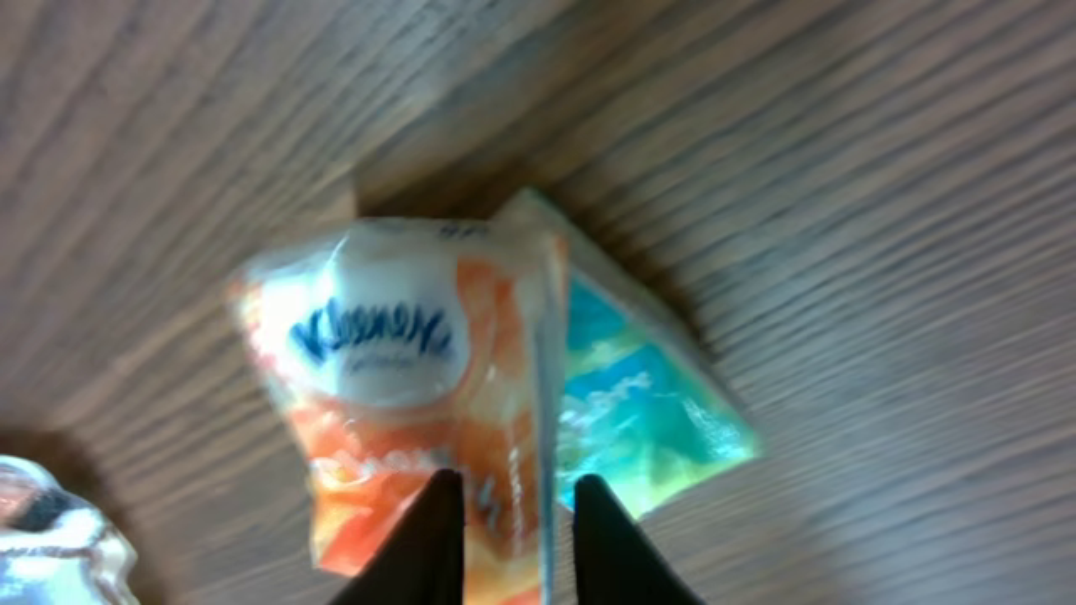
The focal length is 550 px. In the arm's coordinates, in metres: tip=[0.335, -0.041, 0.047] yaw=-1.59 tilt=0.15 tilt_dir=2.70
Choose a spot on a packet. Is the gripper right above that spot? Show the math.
Packet: pixel (400, 313)
Going straight down, the gripper lands at: (546, 323)
Gap right in the picture ~ -0.024 m
Gap up in the picture ~ 0.030 m
Picture right, in the arm's axes = (cos(yaw), sin(yaw)) = (cos(-1.59), sin(-1.59)) = (-0.019, -1.000)
Picture up, in the arm's axes = (-sin(yaw), cos(yaw)) = (1.000, -0.019)
Move = gap right * picture right + gap up * picture up = -0.024 * (-0.019, -1.000) + 0.030 * (1.000, -0.019) = (0.030, 0.023) m
New position = tip + move = (0.335, -0.041) + (0.030, 0.023) = (0.365, -0.018) m
Distance to move = sqrt(0.030**2 + 0.023**2) = 0.038 m
Lined up (within 0.02 m)? 0.038 >= 0.02, so no
